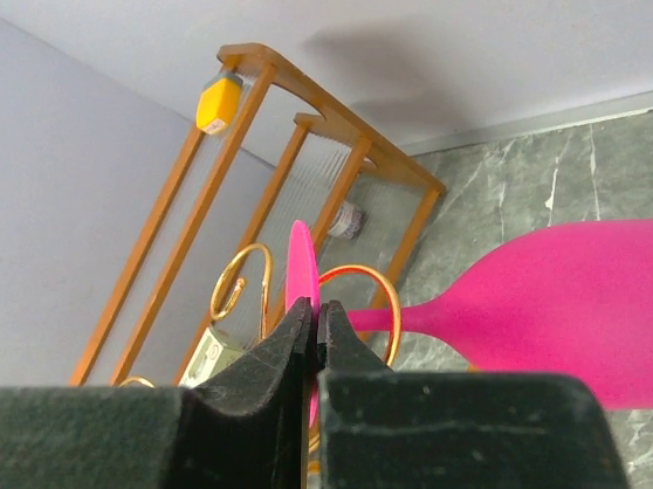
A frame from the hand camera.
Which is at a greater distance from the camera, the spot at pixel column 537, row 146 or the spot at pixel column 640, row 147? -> spot at pixel column 537, row 146
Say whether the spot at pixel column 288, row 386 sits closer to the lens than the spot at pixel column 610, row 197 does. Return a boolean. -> True
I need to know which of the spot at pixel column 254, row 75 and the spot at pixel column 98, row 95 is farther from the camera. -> spot at pixel column 98, row 95
